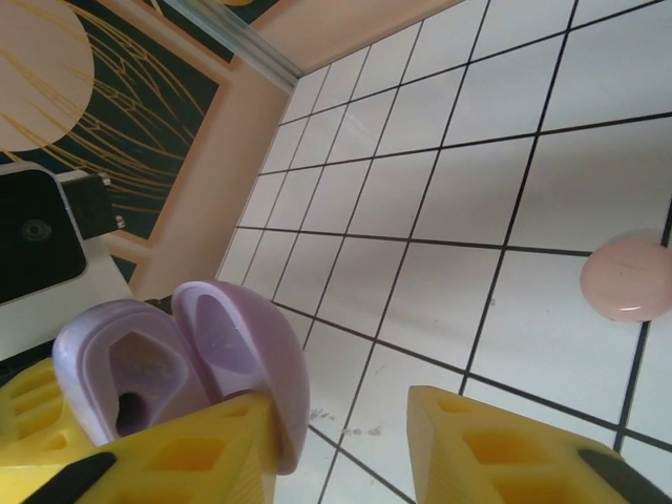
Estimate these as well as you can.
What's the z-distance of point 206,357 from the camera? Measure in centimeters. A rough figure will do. roughly 9 cm
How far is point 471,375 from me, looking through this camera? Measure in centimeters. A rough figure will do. roughly 30 cm
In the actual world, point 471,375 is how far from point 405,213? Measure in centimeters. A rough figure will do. roughly 18 cm
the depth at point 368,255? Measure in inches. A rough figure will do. roughly 17 in
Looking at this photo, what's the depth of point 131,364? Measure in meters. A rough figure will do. roughly 0.08 m
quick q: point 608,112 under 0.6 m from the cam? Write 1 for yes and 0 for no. 1
